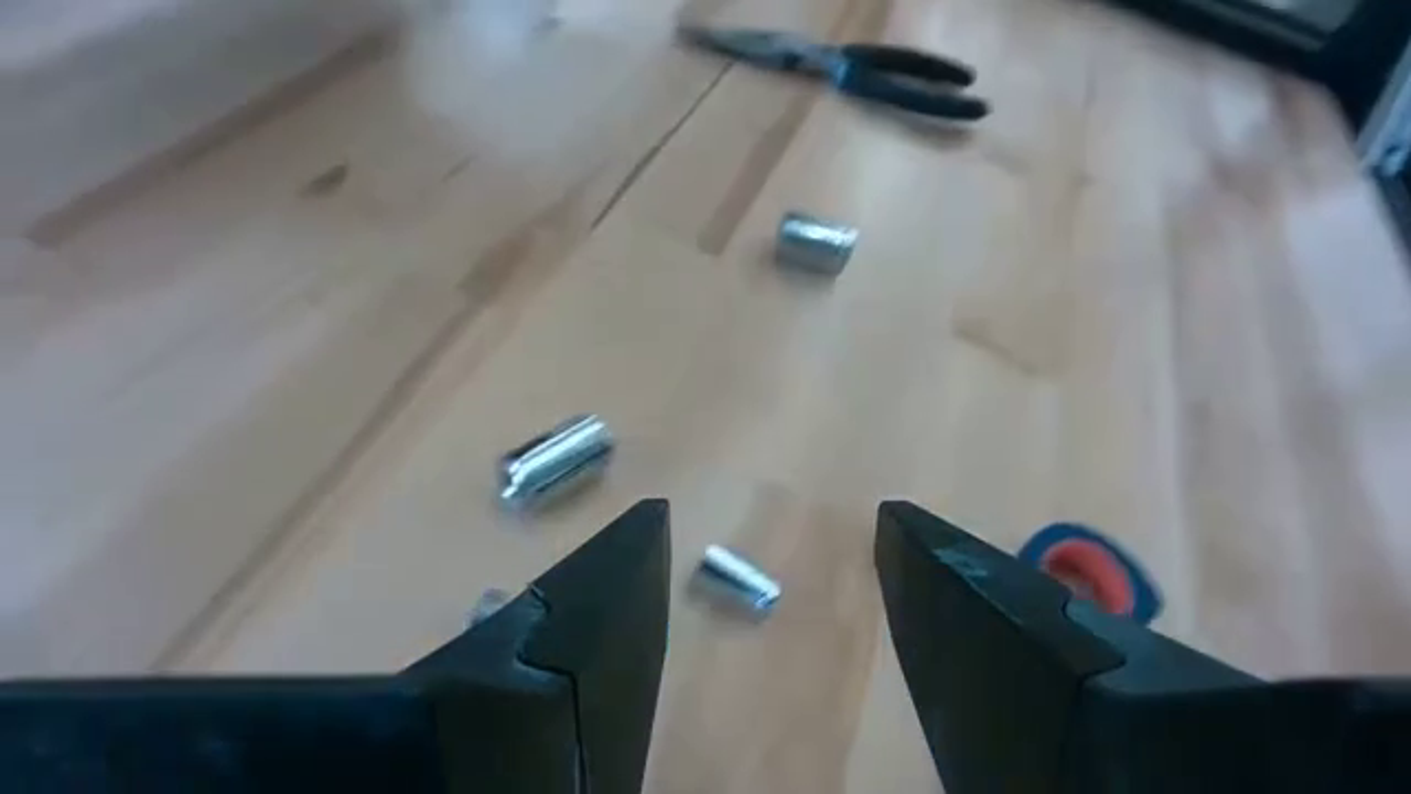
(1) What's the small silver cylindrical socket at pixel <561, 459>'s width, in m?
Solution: about 0.016 m
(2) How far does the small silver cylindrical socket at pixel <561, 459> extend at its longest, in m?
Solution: about 0.032 m
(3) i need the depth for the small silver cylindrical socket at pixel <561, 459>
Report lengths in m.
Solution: about 0.184 m
